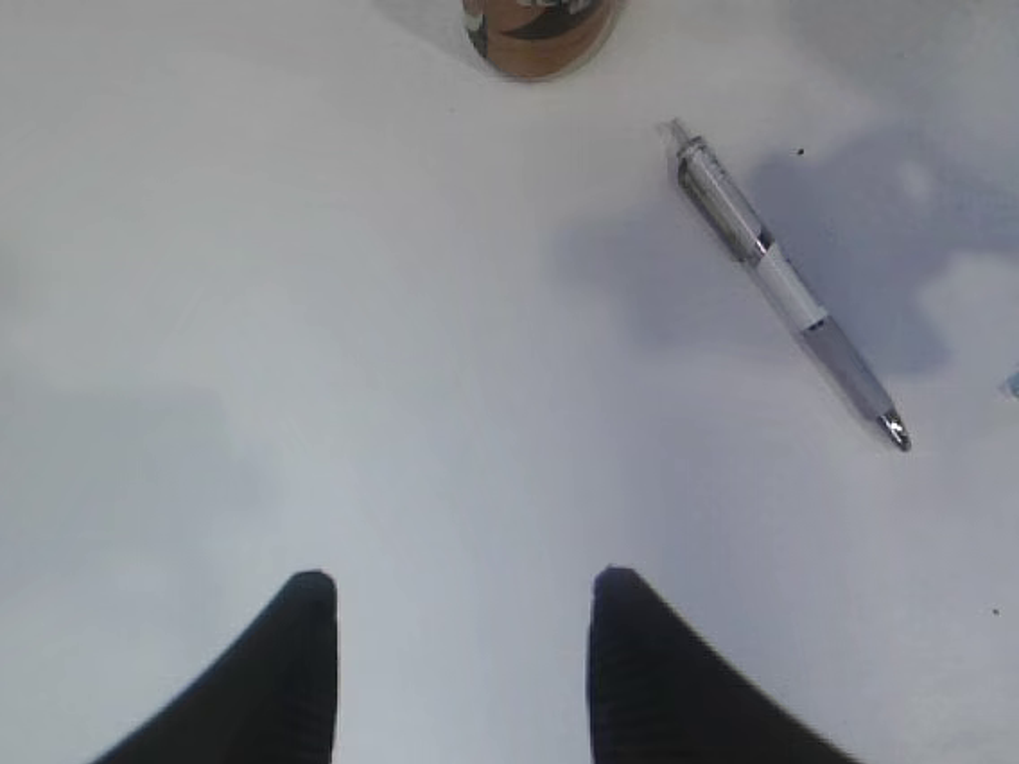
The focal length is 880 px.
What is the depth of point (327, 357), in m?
0.34
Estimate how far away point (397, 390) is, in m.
0.34
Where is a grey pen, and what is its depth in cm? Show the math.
Pixel: (702, 174)
Endpoints: (671, 134), (900, 448)
Size in the image = √((900 - 671)² + (448 - 134)²) = 389 px
Actual size ≈ 14.5 cm
Distance from the camera = focal length × actual size / size in the image = 880 × 14.5 / 389 = 32.8 cm
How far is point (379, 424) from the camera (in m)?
0.34
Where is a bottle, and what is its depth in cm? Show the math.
Pixel: (535, 40)
Endpoints: (472, 40), (603, 40)
Size in the image = 603 - 472 = 131 px
Actual size ≈ 5.0 cm
Distance from the camera = focal length × actual size / size in the image = 880 × 5.0 / 131 = 33.6 cm
